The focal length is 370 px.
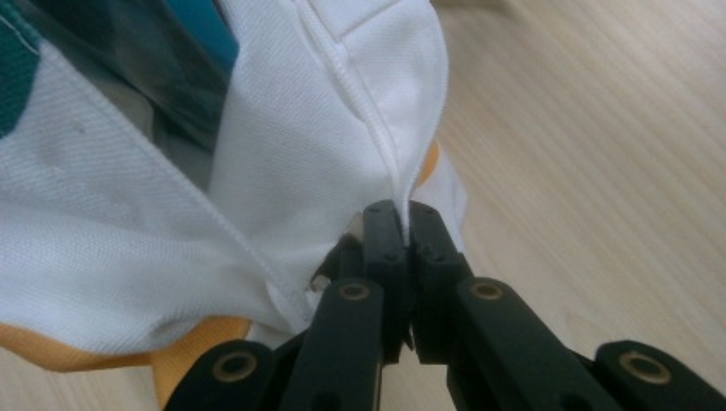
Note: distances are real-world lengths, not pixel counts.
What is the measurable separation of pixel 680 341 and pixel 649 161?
0.09 meters

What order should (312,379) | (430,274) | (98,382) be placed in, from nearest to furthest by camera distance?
(312,379)
(430,274)
(98,382)

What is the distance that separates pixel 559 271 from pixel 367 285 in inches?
5.90

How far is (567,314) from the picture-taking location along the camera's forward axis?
0.18 meters

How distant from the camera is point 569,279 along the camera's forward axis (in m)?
0.18

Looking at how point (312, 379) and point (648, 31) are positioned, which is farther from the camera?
point (648, 31)

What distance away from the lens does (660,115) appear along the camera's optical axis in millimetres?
198

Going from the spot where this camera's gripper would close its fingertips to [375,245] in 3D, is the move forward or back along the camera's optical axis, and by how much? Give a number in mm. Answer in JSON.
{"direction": "back", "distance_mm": 28}

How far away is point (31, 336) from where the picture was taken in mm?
105

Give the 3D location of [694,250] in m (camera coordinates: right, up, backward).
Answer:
(0.167, -0.023, -0.185)

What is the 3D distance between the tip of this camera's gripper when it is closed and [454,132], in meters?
0.10

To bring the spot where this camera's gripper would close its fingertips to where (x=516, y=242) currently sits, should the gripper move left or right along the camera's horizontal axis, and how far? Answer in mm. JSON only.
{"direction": "right", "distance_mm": 69}

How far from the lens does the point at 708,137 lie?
0.641 feet

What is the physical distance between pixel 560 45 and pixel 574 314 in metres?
0.14

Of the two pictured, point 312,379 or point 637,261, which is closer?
point 312,379

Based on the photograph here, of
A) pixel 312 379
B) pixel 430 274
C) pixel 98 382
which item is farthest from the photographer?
pixel 98 382

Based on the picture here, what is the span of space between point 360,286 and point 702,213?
0.21 metres

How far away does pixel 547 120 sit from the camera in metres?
0.20

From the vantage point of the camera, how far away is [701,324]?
0.18 m

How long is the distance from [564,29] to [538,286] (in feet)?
0.47

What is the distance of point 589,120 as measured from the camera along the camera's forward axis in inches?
7.81

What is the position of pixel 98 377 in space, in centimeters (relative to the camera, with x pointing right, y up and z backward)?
(-12.6, -8.2, -17.6)

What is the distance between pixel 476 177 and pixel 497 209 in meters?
0.02

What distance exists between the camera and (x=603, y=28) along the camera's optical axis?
20.8 cm

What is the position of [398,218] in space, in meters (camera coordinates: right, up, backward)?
(0.010, -0.004, -0.103)

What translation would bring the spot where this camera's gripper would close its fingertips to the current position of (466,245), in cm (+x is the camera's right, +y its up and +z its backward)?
(4.4, -1.4, -7.5)

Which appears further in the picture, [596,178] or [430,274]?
[596,178]
